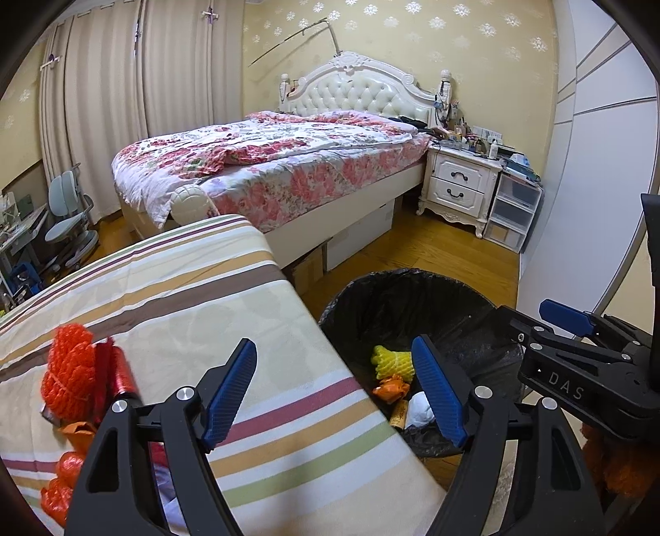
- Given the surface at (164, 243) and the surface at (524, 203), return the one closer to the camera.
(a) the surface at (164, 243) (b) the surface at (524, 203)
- a
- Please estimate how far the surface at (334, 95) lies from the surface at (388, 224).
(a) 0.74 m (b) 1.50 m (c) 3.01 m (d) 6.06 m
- b
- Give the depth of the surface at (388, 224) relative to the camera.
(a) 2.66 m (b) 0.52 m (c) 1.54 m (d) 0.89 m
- c
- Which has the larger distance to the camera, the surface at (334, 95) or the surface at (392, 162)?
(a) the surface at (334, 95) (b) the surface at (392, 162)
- a
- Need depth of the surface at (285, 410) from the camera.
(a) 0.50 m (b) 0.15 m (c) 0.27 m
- b
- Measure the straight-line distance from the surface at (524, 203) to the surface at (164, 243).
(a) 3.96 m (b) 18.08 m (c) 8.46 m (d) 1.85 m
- d
